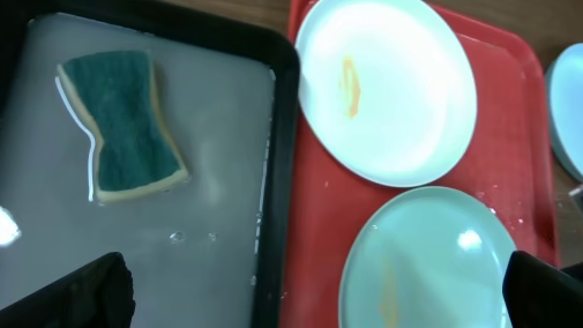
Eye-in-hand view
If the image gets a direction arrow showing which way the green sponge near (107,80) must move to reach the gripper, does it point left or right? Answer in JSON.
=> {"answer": "right"}
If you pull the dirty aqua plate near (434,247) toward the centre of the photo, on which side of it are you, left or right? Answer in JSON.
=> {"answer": "left"}
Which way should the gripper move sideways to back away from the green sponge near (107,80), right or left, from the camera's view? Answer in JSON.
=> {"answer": "right"}
